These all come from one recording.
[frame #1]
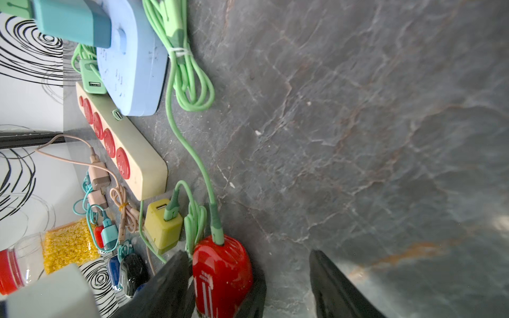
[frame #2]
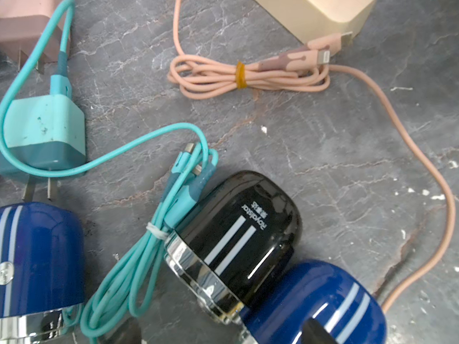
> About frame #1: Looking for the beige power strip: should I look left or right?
left
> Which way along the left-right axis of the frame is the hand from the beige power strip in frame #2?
left
